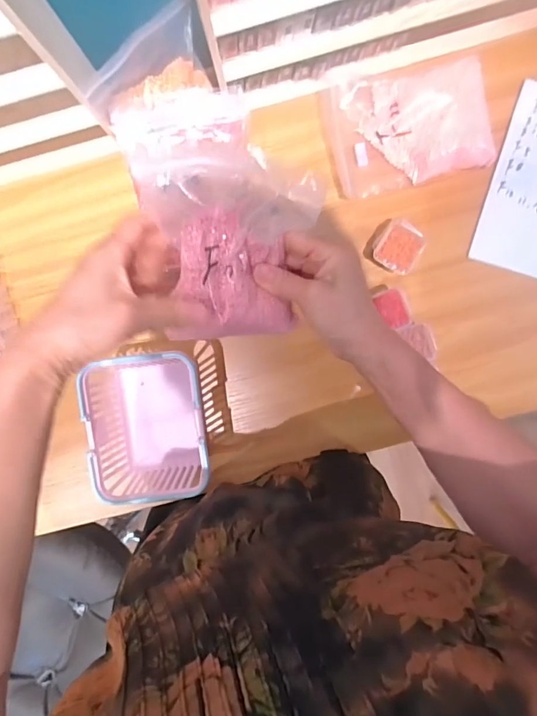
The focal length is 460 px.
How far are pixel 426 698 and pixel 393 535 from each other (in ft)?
0.421

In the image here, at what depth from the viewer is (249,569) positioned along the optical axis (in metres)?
0.305

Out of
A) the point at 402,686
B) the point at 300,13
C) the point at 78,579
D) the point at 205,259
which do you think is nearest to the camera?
the point at 402,686

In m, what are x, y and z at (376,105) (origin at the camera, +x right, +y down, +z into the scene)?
(0.125, -0.291, 0.530)

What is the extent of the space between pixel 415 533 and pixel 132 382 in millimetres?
380

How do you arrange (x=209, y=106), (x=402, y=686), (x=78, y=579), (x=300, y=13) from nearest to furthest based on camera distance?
(x=402, y=686)
(x=300, y=13)
(x=209, y=106)
(x=78, y=579)

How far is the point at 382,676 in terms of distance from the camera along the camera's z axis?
7.61 inches

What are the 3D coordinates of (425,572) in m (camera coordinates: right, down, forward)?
(0.091, 0.124, 0.262)

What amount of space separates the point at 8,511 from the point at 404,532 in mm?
253

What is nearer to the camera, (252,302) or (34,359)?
(34,359)

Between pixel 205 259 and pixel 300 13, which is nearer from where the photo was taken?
pixel 205 259

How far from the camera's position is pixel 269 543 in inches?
12.88

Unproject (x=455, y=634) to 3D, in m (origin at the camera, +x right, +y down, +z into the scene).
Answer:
(0.086, 0.127, 0.208)

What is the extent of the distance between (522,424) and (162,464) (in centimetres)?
120.3

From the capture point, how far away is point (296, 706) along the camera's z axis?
195 mm

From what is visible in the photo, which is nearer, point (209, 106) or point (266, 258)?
point (266, 258)

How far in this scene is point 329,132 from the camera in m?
0.527

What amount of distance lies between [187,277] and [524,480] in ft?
0.940

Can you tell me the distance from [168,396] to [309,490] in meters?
0.233

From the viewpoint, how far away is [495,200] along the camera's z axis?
21.27 inches

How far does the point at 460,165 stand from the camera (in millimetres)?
525

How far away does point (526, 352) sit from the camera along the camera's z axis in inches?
21.78

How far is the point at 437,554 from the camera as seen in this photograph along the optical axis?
0.270 meters
